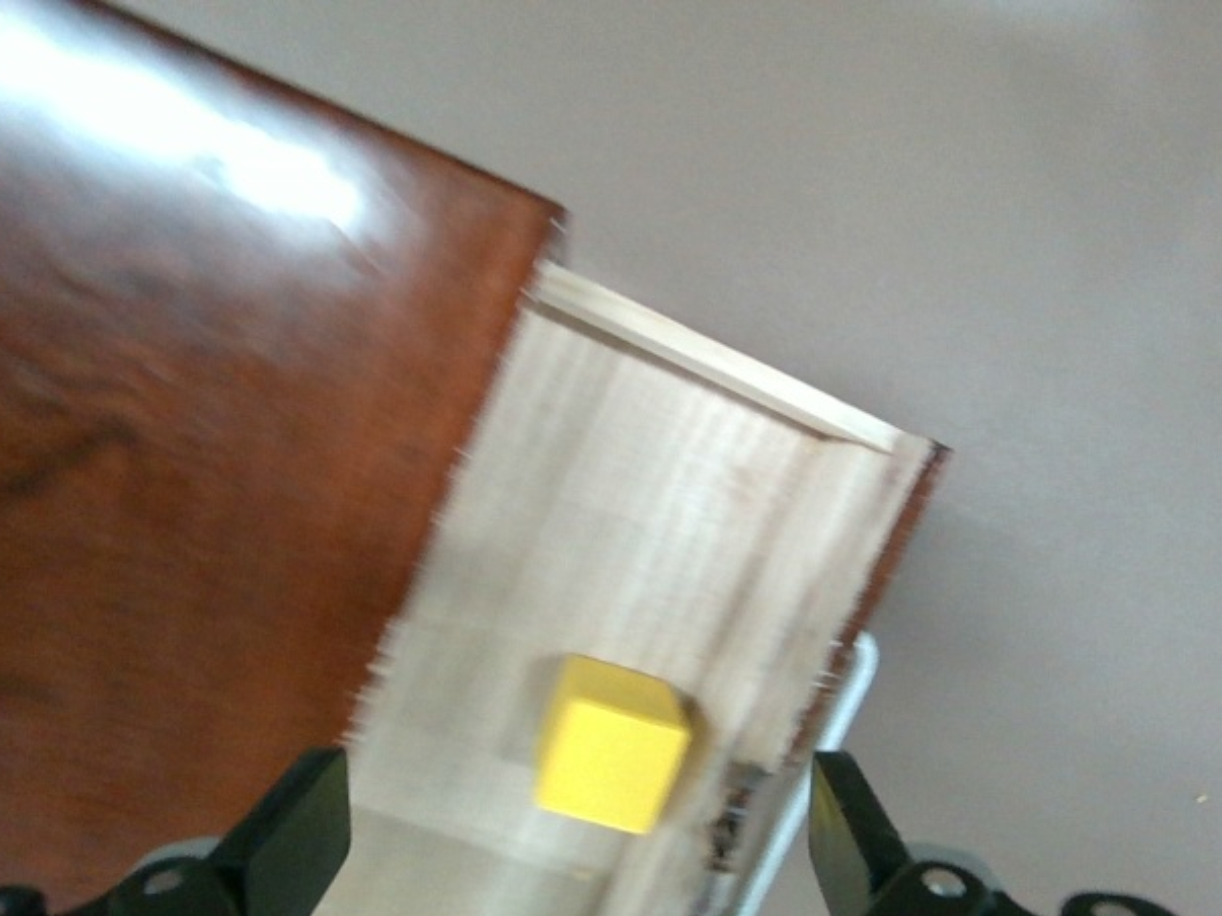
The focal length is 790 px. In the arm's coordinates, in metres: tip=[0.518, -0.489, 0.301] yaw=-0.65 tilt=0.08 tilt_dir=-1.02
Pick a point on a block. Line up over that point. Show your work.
Block: at (615, 730)
Spot straight below the gripper: (573, 588)
Offset right in the picture ≈ 0.014 m
Offset up in the picture ≈ -0.046 m
Picture right, in the arm's axes = (cos(yaw), sin(yaw)) = (cos(-0.65), sin(-0.65)) = (0.796, -0.605)
Picture up, in the arm's axes = (-sin(yaw), cos(yaw)) = (0.605, 0.796)
Move = offset right × picture right + offset up × picture up = 0.014 × (0.796, -0.605) + (-0.046) × (0.605, 0.796) = (-0.017, -0.045) m
New position = tip + move = (0.518, -0.489) + (-0.017, -0.045) = (0.501, -0.534) m
Length of the move = √((-0.017)² + (-0.045)²) = 0.048 m
Lined up to begin with (within 0.02 m)? 0.048 ≥ 0.02, so no
